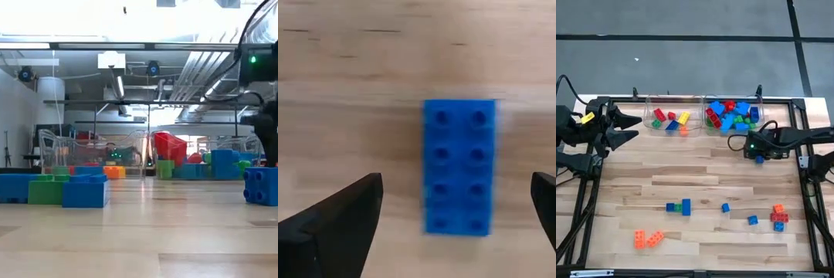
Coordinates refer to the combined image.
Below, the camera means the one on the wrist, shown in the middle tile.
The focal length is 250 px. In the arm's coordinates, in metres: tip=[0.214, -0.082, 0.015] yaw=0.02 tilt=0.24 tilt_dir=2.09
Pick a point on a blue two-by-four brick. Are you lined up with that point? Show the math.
Blue two-by-four brick: pixel (460, 177)
Going straight down, the gripper lands at: (460, 178)
Gap right in the image ≈ 0.000 m
Gap up in the image ≈ 0.001 m
Image right, in the arm's axes = (cos(yaw), sin(yaw)) = (cos(0.02), sin(0.02)) = (1.000, 0.020)
Image up, in the arm's axes = (-sin(yaw), cos(yaw)) = (-0.020, 1.000)
Move = gap right · image right + gap up · image up = 0.000 · (1.000, 0.020) + 0.001 · (-0.020, 1.000) = (0.000, 0.001) m
Target = tip + move = (0.214, -0.082) + (0.000, 0.001) = (0.214, -0.081) m
Length of the move = √(0.000² + 0.001²) = 0.001 m
Lined up (within 0.02 m)? 0.001 < 0.02, so yes
